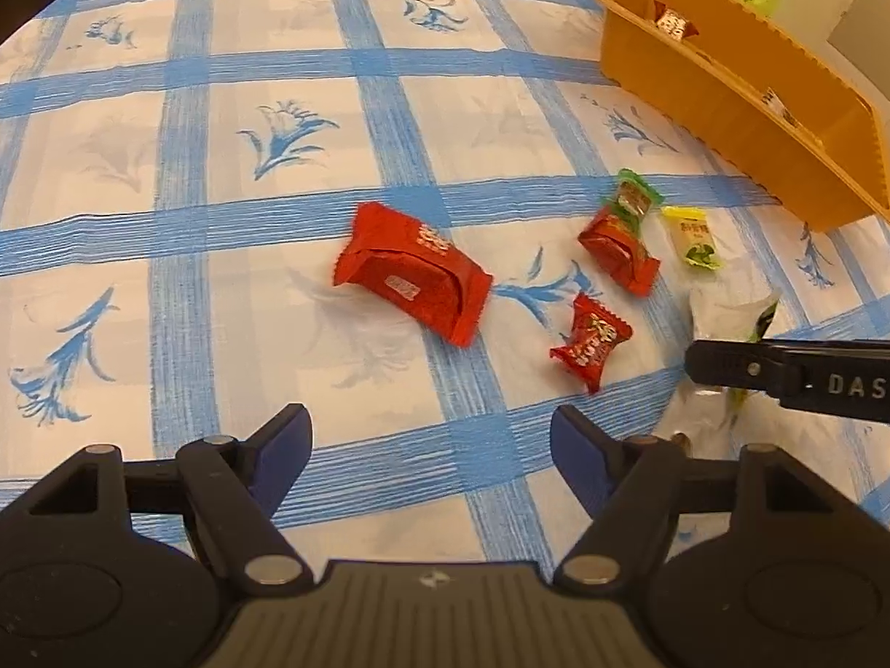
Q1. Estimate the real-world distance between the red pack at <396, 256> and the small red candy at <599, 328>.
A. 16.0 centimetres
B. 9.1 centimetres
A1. B

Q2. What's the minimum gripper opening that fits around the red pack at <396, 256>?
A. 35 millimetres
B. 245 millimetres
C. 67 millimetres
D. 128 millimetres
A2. A

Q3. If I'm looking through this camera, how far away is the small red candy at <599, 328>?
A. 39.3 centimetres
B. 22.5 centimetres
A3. B

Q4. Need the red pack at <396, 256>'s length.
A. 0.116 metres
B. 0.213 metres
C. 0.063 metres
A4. C

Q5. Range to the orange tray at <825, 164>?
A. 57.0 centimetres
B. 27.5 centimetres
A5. B

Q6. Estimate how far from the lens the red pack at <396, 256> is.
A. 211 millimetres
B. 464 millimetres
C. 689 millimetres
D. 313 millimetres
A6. A

